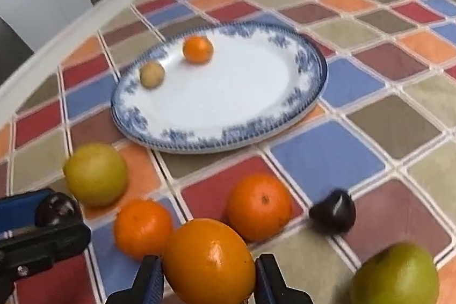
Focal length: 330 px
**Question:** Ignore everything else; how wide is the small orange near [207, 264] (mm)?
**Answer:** 34mm

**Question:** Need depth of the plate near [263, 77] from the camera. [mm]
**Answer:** 316mm

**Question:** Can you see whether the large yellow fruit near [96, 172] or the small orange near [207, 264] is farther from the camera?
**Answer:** the large yellow fruit

